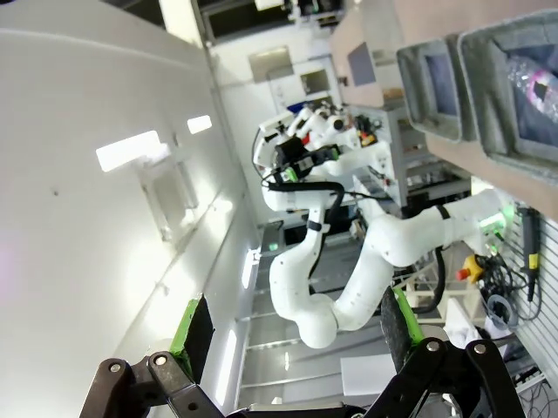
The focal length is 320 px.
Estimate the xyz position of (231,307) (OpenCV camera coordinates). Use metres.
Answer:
(-0.584, 1.148, 3.908)

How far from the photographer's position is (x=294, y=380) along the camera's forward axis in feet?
11.104

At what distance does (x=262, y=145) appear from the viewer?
2.423 ft

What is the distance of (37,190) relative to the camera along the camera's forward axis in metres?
1.402

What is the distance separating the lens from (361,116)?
2.261 m

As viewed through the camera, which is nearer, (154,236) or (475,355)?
(475,355)

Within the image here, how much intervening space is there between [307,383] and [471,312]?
278.1 centimetres

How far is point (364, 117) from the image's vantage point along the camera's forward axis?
218.9 cm

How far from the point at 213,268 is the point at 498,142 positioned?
3450 millimetres

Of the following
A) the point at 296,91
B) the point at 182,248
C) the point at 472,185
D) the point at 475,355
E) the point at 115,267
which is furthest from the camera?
the point at 296,91

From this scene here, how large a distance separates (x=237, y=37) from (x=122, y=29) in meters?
3.523

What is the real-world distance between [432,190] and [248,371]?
3.009 metres

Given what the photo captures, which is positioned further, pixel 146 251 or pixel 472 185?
pixel 146 251

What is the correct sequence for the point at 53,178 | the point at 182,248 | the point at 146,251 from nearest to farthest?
the point at 53,178
the point at 146,251
the point at 182,248

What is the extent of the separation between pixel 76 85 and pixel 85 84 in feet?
0.404

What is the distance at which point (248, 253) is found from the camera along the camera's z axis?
5.384 metres

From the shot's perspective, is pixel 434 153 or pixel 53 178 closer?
pixel 434 153

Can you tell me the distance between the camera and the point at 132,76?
2.728 meters

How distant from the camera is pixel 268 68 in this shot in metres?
5.865

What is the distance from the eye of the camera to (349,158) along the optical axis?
73.39 inches

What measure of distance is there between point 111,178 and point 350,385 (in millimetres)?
2081

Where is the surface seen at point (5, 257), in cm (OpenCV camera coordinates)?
(-127.3, 18.8, 109.1)

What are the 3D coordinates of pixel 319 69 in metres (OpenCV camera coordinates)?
(0.841, -2.977, 5.926)
